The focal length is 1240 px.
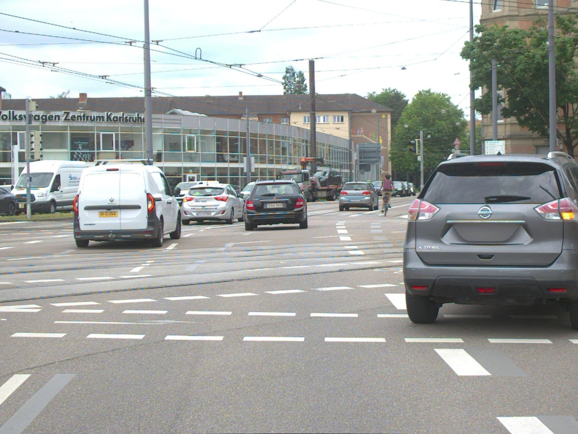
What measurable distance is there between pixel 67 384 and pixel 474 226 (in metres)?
4.03

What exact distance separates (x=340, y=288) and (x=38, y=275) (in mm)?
4720

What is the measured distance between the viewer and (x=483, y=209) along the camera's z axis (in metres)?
11.0

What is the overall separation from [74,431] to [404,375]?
9.85 feet

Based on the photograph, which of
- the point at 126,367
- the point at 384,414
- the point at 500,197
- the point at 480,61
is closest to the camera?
the point at 384,414

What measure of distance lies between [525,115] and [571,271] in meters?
62.2

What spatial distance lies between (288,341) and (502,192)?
11.0 ft

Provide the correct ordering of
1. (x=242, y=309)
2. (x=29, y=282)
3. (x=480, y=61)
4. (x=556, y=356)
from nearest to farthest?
(x=556, y=356) < (x=242, y=309) < (x=29, y=282) < (x=480, y=61)

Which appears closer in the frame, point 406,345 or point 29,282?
point 406,345

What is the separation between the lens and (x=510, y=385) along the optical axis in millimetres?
9003

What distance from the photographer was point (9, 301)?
1399 cm

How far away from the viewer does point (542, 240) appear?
1085cm

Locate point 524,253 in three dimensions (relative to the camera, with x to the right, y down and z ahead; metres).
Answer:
(2.07, 0.32, 10.88)

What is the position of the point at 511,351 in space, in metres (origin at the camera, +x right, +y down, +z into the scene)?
(1.90, 1.14, 10.58)

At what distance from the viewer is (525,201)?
432 inches

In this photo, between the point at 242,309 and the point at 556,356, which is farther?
the point at 242,309

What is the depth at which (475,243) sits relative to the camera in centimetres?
1088

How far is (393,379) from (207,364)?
1583 mm

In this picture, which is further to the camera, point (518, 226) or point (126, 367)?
point (518, 226)

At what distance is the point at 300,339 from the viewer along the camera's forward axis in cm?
1121

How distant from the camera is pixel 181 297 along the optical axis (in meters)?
14.6

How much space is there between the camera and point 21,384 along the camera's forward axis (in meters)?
8.76

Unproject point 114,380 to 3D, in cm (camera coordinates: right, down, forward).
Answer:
(-127, 118, 900)
